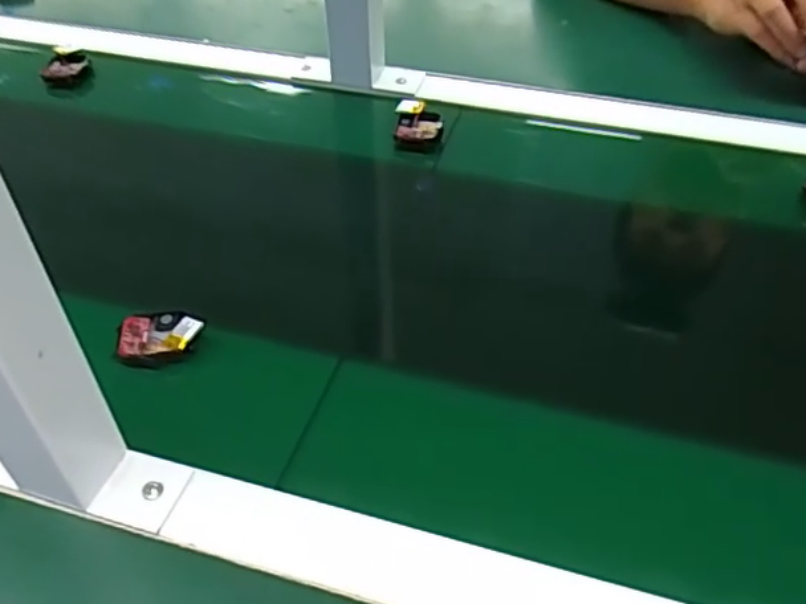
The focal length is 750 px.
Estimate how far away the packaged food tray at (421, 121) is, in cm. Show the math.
Edges: (395, 123), (443, 123)
Actual span ~ 4.0 cm
Apparent span = 443 - 395 = 48 px
Depth = focal length * actual span / apparent span = 750 * 4.0 / 48 = 62.5 cm
